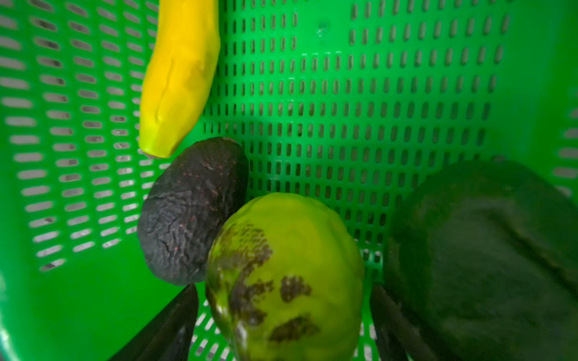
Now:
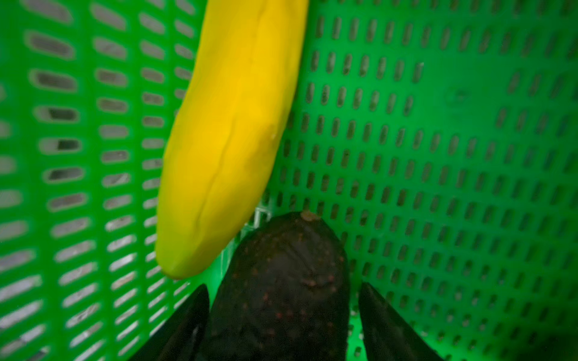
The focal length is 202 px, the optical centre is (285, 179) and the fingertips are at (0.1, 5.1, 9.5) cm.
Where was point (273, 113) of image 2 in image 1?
[198, 53]
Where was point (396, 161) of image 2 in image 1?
[292, 83]
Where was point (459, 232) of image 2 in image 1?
[343, 127]
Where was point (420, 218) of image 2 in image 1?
[316, 122]
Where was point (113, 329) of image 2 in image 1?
[122, 216]
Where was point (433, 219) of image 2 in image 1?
[324, 121]
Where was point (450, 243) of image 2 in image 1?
[337, 137]
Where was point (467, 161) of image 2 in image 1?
[335, 73]
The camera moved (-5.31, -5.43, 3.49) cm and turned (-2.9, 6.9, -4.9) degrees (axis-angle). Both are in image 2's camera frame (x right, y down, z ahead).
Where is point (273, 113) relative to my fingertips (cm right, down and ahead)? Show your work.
Match in image 1: (198, 53)
Lens distortion: small
Without the rotation = (198, 53) rotated by (2.9, -6.9, 4.9) degrees = (177, 21)
Disparity in x = 177 - 273 = -96 px
Pixels from centre = 177 - 285 = -108 px
Depth = (focal length · move right - pixels from centre · move ahead) / disparity = (202 · (-5.31) - (-108) · 3.49) / (-96) = (-1072.62 - (-376.92)) / (-96) = -695.7 / (-96) = 7.2 cm
Right of the camera ≈ -0.4 cm
Down from the camera ≈ -2.2 cm
From the fingertips = (right, down, depth) - fingertips = (-0.4, -2.2, 7.2) - (0.1, 5.1, 9.5) = (-0.5, -7.3, -2.3) cm
Between the fingers? no
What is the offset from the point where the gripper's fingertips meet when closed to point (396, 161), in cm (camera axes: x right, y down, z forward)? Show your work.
Match in image 1: (292, 83)
Lens distortion: small
Without the rotation = (292, 83) rotated by (2.9, -6.9, 4.9) degrees = (276, 70)
Disparity in x = 276 - 396 = -120 px
Pixels from centre = 276 - 285 = -9 px
Depth = (focal length · move right - pixels from centre · move ahead) / disparity = (202 · (-5.31) - (-9) · 3.49) / (-120) = (-1072.62 - (-31.41)) / (-120) = -1041.21 / (-120) = 8.7 cm
Right of the camera = (x - centre x) · depth / focal length = (396 - 285) · 8.7 / 202 = 4.8 cm
Down from the camera = (y - centre y) · depth / focal length = (161 - 179) · 8.7 / 202 = -0.8 cm
From the fingertips = (right, down, depth) - fingertips = (4.8, -0.8, 8.7) - (0.1, 5.1, 9.5) = (4.7, -5.9, -0.8) cm
Between the fingers? no
